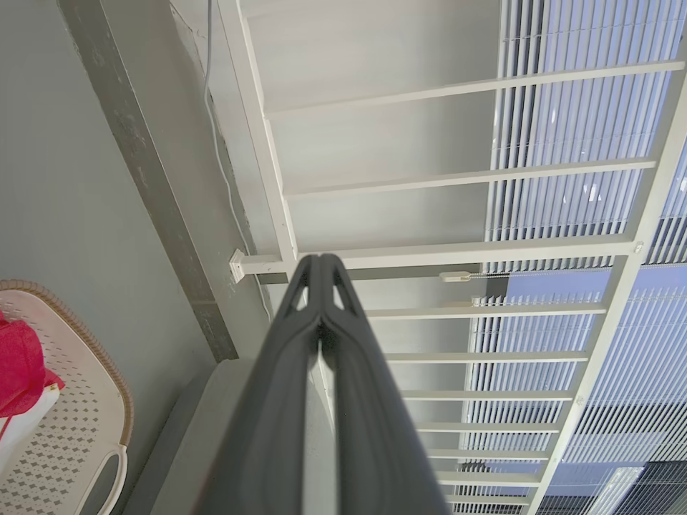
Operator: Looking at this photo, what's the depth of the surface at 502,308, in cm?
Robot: It's about 102.0 centimeters away.
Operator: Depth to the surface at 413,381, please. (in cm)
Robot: The surface at 413,381 sits about 132.3 centimeters away.
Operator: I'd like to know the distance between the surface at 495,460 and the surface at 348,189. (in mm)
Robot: 1212 millimeters or so.
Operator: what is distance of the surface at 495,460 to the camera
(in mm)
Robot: Somewhere near 1372 millimeters.
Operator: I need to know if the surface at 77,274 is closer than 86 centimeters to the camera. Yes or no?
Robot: yes
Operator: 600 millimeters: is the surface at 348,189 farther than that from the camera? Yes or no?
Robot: yes
